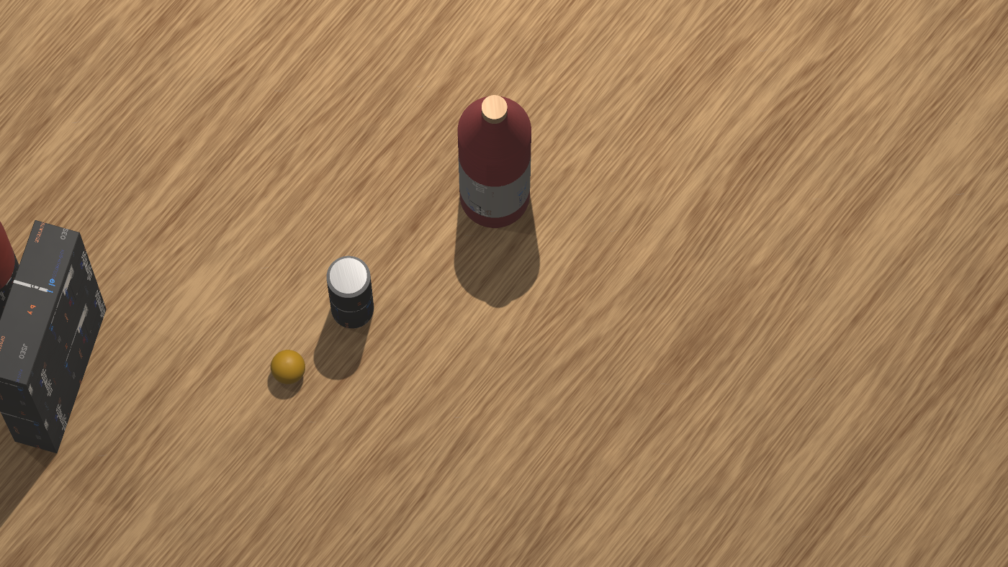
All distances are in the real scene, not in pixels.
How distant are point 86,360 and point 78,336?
95mm

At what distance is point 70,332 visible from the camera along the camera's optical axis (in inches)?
168.63

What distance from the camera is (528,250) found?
4484mm

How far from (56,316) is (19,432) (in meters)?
0.239

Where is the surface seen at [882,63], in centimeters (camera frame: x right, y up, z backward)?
(47.9, 27.8, -456.1)

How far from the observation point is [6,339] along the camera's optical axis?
4.135m

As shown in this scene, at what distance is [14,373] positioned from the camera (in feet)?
13.528

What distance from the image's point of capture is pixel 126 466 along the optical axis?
4.399 meters

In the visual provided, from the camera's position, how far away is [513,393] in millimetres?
4428

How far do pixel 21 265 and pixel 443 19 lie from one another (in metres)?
0.709

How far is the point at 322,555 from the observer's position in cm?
436.5

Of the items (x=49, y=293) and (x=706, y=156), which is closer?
(x=49, y=293)

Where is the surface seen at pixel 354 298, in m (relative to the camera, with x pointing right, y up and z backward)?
(-0.180, -0.019, -4.337)

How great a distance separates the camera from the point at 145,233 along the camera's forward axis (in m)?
4.491

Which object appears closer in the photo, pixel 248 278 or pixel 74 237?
pixel 74 237

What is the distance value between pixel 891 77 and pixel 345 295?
0.768 m
